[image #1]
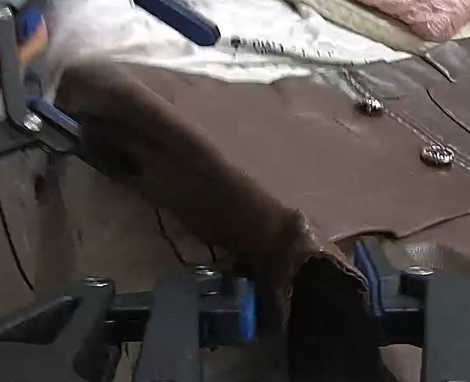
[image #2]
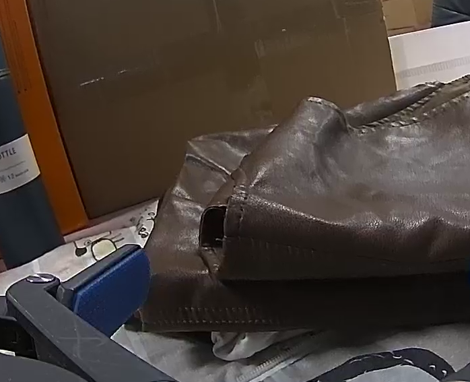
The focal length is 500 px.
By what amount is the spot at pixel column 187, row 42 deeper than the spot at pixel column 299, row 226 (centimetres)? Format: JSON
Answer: {"answer_cm": 32.0}
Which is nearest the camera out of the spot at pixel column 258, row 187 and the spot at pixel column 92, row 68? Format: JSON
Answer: {"answer": "spot at pixel column 258, row 187"}
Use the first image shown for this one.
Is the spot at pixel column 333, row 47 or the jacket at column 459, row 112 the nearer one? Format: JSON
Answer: {"answer": "jacket at column 459, row 112"}
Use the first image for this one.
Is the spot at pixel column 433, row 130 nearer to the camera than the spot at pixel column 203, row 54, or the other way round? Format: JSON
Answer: {"answer": "spot at pixel column 433, row 130"}
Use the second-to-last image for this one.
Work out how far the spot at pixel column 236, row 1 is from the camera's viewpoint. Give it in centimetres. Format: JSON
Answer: {"answer_cm": 48.8}
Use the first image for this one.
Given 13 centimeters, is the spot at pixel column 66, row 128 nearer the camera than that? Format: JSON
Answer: {"answer": false}
